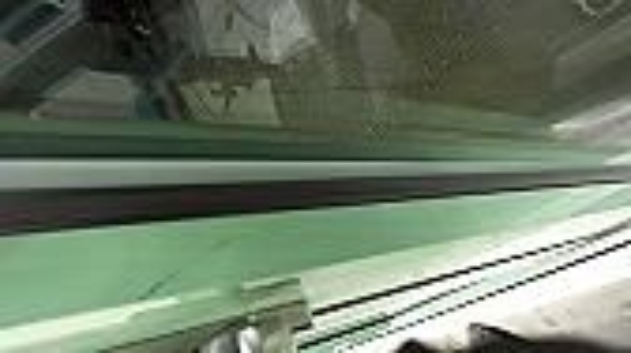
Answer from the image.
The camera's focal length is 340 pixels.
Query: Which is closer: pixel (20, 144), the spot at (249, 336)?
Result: pixel (20, 144)
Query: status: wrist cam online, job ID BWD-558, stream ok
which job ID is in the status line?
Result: The job ID is BWD-558.
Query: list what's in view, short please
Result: Glass-like panel, green strips, dark band, pale rail-like edges, small bracket-like piece, dark shapes at bottom edge
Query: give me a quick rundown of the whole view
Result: Long strips and edges run across the frame at a slight slant, with a dark, speckled glass-like surface above them. A small bracket-like piece sits near the bottom, and the lower right is very bright. The image is blurry, so a lot of the detail is hard to make out.
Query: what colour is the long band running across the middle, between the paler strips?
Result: It's very dark, close to black.
